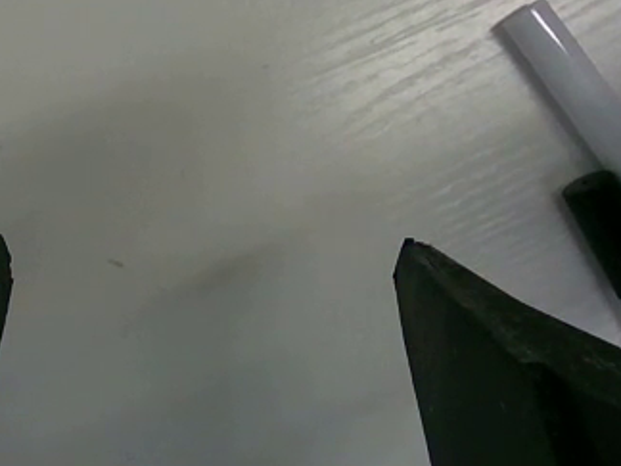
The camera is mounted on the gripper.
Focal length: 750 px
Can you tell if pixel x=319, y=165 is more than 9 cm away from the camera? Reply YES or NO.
YES
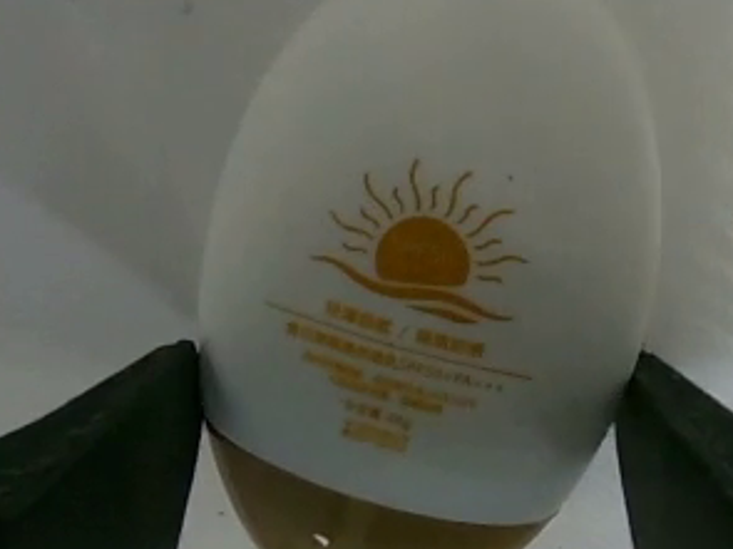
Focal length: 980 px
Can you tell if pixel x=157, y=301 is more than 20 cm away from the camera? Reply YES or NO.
NO
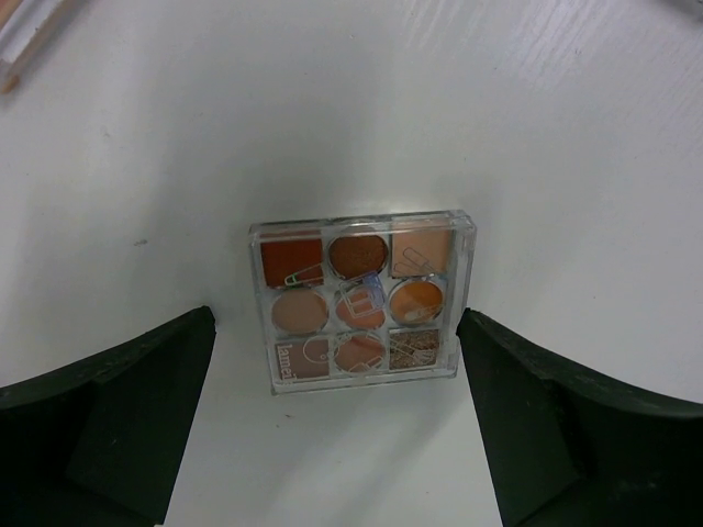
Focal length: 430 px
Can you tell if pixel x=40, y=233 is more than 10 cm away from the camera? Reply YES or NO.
YES
